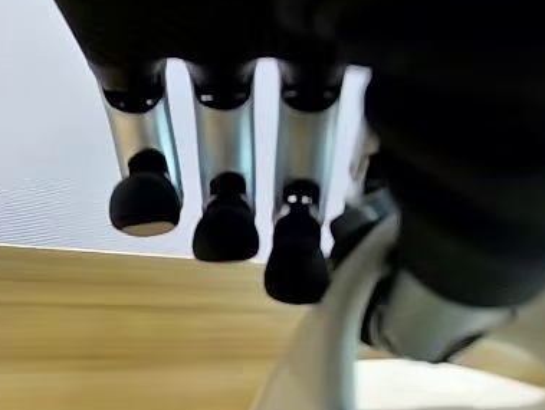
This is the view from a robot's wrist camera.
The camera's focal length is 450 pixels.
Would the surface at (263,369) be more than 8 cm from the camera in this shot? Yes.
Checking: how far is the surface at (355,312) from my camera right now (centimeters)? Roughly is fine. 6 cm.
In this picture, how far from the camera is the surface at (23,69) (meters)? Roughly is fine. 0.17 m.
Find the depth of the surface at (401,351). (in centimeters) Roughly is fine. 7 cm.
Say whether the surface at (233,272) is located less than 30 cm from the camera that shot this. Yes.
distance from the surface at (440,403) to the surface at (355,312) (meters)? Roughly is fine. 0.06 m.
